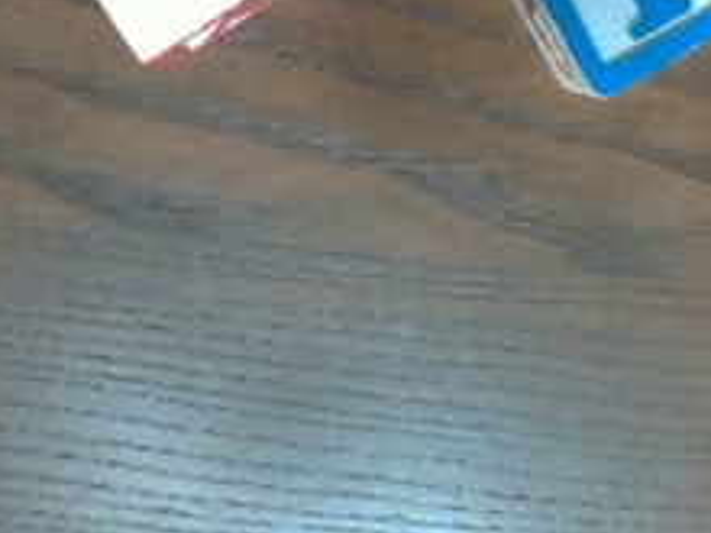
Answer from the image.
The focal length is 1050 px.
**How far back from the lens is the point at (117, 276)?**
19.8 cm

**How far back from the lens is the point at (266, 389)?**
20.2 cm

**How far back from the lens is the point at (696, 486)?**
20.5 cm

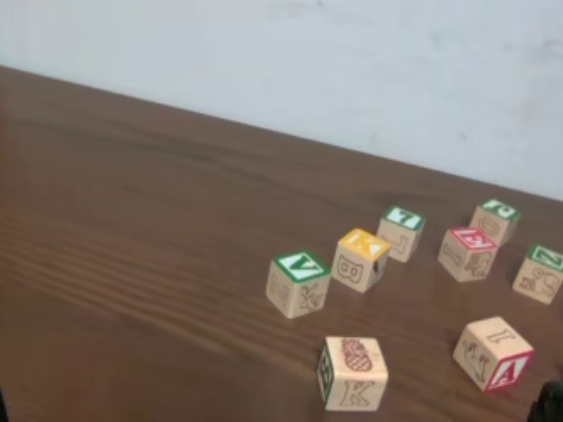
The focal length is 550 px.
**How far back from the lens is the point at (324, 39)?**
58.5 cm

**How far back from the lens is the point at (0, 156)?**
49.7 cm

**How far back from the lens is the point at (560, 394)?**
8.9 cm

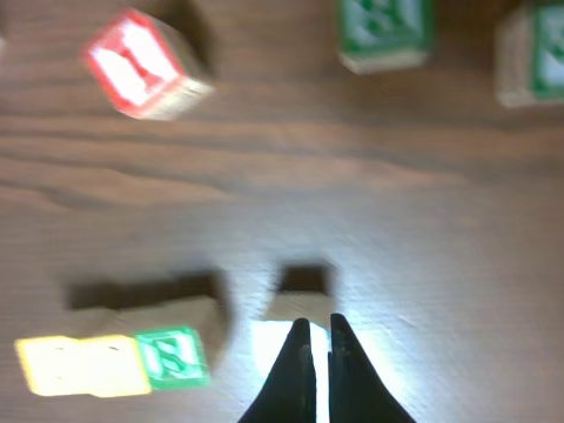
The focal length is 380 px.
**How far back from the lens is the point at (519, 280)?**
16.8 cm

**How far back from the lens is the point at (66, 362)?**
18.8 cm

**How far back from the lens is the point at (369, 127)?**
16.8 cm

